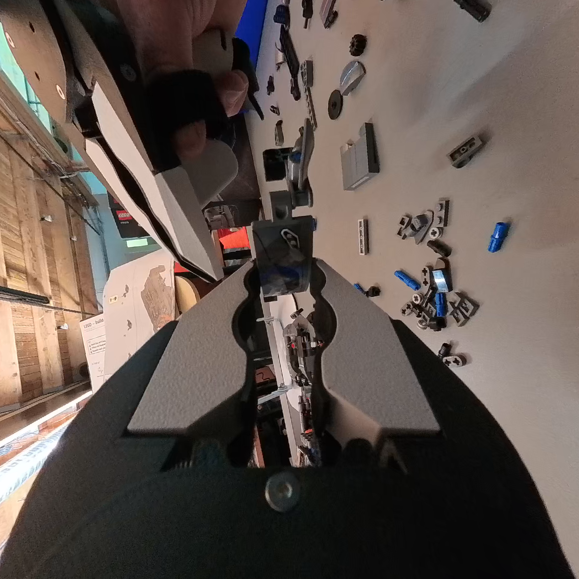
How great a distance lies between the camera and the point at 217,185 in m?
0.161

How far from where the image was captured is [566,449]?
141 mm

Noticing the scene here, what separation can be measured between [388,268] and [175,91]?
0.626ft

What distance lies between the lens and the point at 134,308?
1.659 feet

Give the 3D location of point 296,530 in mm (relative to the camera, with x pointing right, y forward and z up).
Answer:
(1, 44, -37)

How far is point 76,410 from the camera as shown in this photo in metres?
4.186

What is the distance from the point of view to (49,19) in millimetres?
108

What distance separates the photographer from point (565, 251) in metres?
0.129

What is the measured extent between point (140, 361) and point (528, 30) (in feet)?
0.674

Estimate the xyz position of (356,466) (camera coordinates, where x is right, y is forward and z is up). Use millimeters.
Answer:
(13, 55, -34)

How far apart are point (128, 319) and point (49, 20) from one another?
1.560 ft

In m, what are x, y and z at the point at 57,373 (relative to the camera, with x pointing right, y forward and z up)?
(-4.034, 4.916, -1.459)

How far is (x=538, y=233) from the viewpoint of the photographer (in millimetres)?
138

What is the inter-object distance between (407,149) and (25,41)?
216mm

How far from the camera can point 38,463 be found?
9.498 feet

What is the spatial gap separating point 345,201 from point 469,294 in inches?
6.03

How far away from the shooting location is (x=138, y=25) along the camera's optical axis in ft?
0.399
